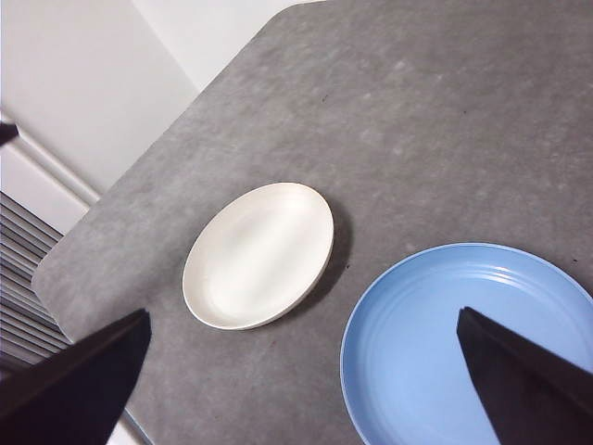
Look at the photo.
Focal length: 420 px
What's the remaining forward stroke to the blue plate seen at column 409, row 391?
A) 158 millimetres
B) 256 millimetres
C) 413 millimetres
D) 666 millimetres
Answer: A
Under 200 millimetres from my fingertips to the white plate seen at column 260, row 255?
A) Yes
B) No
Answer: B
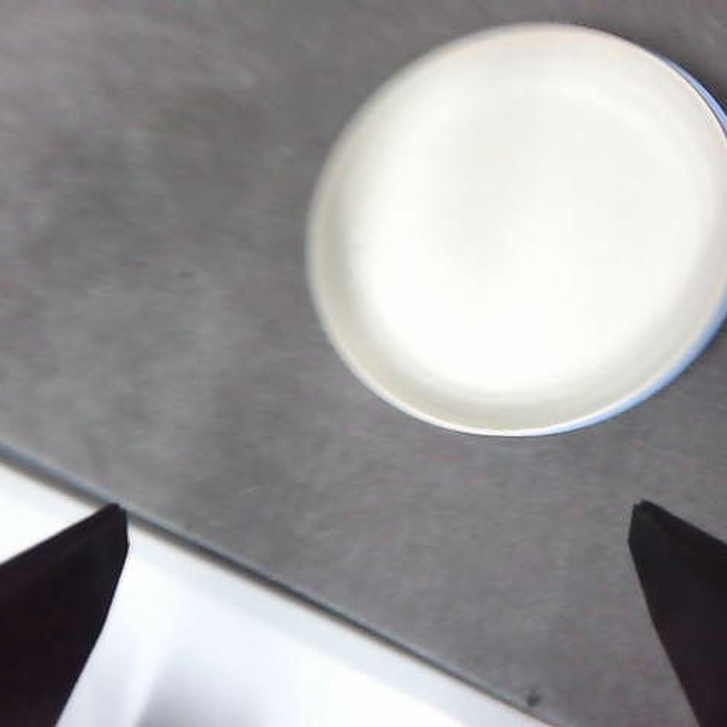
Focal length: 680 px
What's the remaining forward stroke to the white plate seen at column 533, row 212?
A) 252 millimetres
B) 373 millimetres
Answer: A
